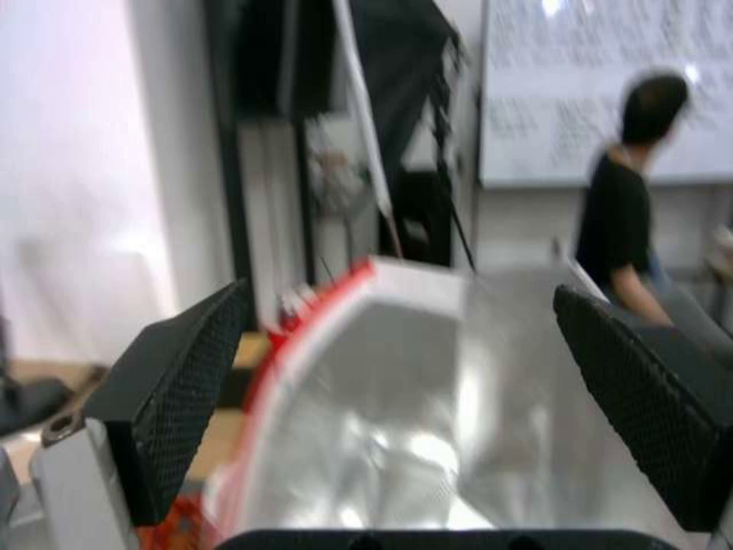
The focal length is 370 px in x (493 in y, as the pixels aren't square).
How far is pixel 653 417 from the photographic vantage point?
81 millimetres

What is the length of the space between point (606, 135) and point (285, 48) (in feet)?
7.195

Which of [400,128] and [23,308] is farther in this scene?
[400,128]

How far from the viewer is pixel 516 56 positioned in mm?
2231

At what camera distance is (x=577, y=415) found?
0.328 m

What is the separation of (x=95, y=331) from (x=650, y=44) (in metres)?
2.896

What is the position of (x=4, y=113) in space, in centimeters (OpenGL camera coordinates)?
(-73.1, 24.7, -73.9)

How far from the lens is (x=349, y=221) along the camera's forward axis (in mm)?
1785

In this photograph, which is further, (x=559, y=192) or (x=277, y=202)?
(x=559, y=192)

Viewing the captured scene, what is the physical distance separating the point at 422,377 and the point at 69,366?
0.917 m

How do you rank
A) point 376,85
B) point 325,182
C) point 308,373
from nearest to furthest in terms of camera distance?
point 308,373 < point 376,85 < point 325,182

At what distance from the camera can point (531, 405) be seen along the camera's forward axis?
39.2 centimetres

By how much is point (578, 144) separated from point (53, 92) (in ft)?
8.360

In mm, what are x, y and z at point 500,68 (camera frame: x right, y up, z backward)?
(812, 958, -2252)

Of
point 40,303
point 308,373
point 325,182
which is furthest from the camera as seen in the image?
point 325,182

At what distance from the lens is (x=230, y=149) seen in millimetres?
832

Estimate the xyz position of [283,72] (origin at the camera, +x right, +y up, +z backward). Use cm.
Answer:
(-21.4, 39.1, -93.9)

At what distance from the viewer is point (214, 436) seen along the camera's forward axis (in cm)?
66.9

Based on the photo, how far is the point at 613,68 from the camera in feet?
7.268

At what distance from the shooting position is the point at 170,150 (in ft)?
2.530

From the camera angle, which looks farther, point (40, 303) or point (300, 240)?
point (300, 240)

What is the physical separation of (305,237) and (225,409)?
725mm
